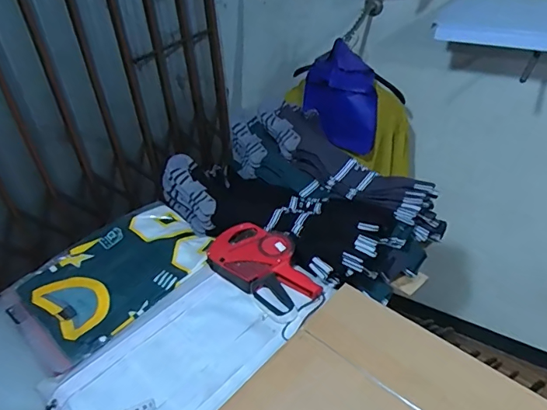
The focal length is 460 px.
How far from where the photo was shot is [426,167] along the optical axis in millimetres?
1834

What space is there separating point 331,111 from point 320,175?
422 mm

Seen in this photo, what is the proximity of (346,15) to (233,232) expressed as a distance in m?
1.183

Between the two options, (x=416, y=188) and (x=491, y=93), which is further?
(x=491, y=93)

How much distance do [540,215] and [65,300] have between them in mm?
1616

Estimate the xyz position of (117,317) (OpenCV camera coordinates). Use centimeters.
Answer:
(-28.8, 20.9, 84.7)

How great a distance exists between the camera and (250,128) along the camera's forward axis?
1.256 meters

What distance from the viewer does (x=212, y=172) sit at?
120.7 cm

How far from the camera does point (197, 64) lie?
226.6 cm

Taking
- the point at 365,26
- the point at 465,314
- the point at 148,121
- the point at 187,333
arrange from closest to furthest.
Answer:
1. the point at 187,333
2. the point at 365,26
3. the point at 465,314
4. the point at 148,121

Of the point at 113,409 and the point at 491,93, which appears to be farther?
the point at 491,93

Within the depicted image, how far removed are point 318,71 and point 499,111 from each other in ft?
2.132

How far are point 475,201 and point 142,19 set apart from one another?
161.2 cm

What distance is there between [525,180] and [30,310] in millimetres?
1628

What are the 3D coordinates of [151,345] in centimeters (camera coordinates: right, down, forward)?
(-20.8, 24.0, 78.5)

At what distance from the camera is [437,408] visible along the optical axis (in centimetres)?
66.0

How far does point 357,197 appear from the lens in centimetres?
110.2

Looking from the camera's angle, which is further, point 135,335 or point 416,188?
point 416,188

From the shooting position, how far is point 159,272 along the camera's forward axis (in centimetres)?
93.0

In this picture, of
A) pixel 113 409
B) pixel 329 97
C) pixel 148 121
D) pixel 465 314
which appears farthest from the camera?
pixel 148 121

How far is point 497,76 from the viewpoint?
60.63 inches

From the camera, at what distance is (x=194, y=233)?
3.379 ft

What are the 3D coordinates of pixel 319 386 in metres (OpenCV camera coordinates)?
(0.068, 0.269, 0.688)
